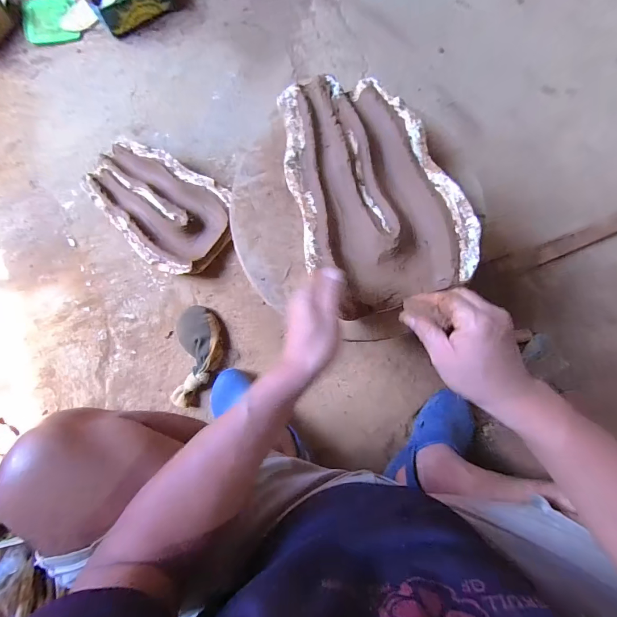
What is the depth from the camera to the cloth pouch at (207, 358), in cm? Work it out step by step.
Opposite edges: (199, 305), (191, 407)
Real size parallel to the image plane ≈ 23.2 cm
Apparent size = √((199 − 191)² + (407 − 305)²) = 102 px
Focal length ≈ 340 px
Depth = focal length × real size / apparent size = 340 × 23.2 / 102 = 77.3 cm
